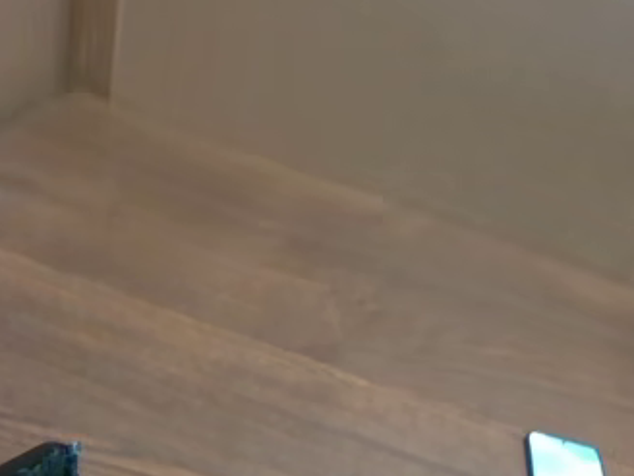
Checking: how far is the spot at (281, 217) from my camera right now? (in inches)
32.3 in

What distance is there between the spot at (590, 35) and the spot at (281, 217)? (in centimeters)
45.2 cm

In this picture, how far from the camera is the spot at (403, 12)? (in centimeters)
80.7 cm

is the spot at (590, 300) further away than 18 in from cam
Yes

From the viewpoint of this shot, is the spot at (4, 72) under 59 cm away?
No

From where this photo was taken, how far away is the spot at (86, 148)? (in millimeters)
848 mm

